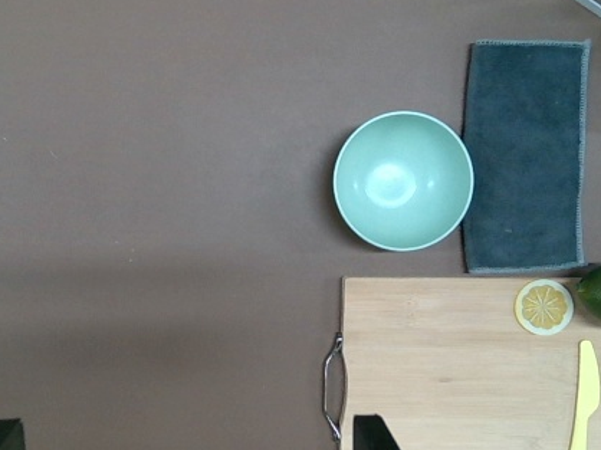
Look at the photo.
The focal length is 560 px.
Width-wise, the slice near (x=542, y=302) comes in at 2.3 in.
